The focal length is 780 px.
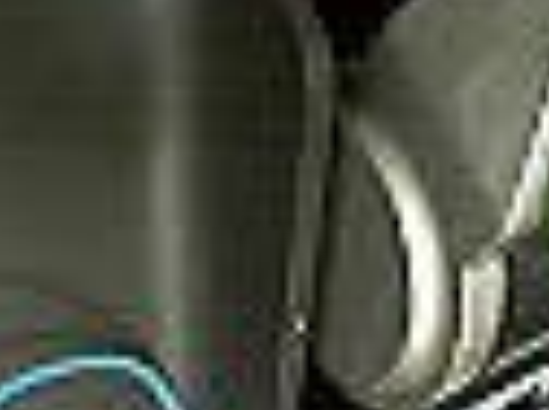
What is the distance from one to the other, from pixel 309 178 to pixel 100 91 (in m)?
0.069

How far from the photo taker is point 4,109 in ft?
0.777

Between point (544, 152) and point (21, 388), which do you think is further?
point (21, 388)

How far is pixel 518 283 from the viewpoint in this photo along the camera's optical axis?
0.251 metres

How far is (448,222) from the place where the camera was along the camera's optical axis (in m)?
0.232

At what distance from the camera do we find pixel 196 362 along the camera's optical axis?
0.301 meters

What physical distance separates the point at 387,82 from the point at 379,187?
0.034 meters

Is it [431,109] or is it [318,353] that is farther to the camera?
[318,353]

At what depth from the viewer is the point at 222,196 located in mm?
269

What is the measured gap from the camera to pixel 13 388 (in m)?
0.243

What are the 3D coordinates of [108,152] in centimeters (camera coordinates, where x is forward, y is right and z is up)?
(25.8, -5.1, 1.7)

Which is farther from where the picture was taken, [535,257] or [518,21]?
[535,257]

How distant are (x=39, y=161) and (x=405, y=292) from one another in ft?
0.383

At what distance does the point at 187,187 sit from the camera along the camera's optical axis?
10.68 inches

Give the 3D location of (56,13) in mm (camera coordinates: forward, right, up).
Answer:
(235, -61, 55)

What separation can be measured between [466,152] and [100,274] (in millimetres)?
127

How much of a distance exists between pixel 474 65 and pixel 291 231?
8.2cm

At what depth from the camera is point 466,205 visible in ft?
0.742

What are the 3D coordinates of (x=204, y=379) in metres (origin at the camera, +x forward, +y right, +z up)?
(0.304, -0.025, -0.065)

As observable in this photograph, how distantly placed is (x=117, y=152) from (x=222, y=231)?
0.043m

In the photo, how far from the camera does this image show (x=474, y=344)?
242mm
